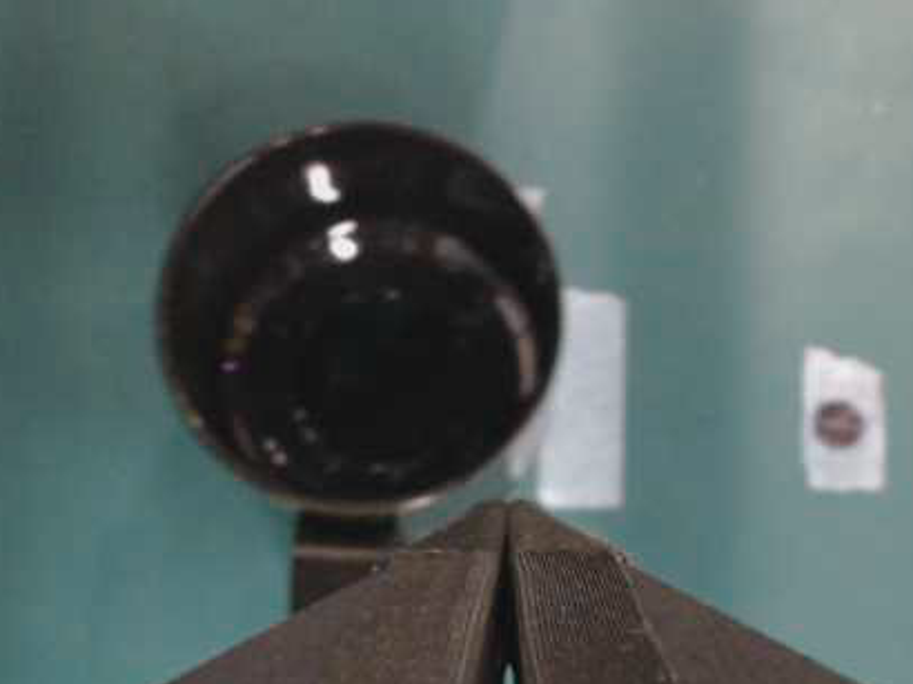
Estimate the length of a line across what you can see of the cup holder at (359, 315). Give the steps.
Physical size ~ 7.7 cm
Edges: (247, 161), (473, 473)
Apparent size = sqrt((473 - 247)**2 + (473 - 161)**2) = 385 px
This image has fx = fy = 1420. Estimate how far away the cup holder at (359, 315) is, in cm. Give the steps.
Distance = focal length * physical size / apparent size = 1420 * 7.7 / 385 = 28.4 cm
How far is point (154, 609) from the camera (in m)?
0.300
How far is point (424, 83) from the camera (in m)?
0.322
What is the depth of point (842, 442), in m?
0.308
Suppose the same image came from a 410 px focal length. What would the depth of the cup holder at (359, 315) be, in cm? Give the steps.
Distance = focal length * physical size / apparent size = 410 * 7.7 / 385 = 8.2 cm
